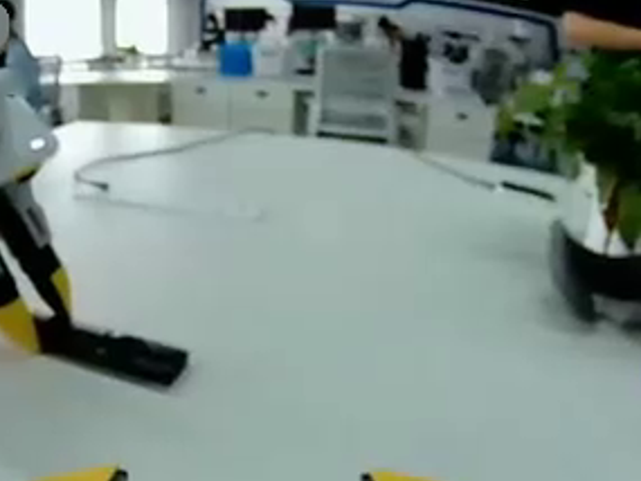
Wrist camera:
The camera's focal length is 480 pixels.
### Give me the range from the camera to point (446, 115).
That's 252.5 centimeters.

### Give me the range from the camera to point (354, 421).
That's 29.7 centimeters.

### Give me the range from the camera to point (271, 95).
That's 261.9 centimeters.

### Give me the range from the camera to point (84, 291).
That's 40.2 centimeters.

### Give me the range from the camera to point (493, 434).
That's 29.2 centimeters.

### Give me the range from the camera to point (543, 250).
That's 60.9 centimeters.

